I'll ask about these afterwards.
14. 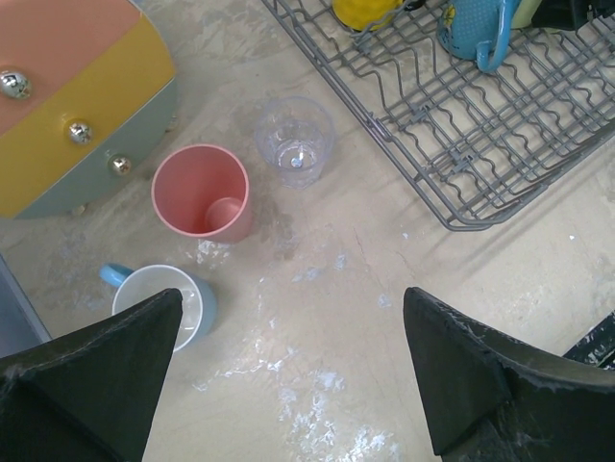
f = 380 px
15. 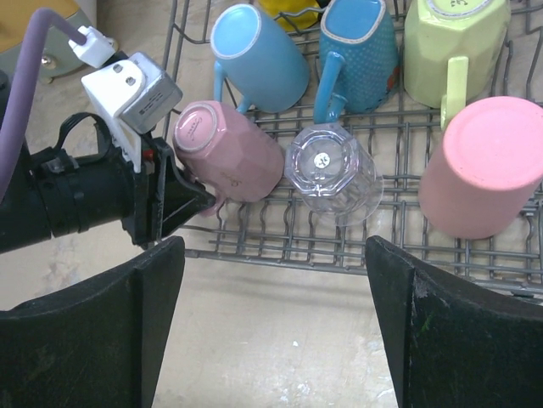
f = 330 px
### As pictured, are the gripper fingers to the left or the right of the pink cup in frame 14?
right

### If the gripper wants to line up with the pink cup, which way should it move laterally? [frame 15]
right

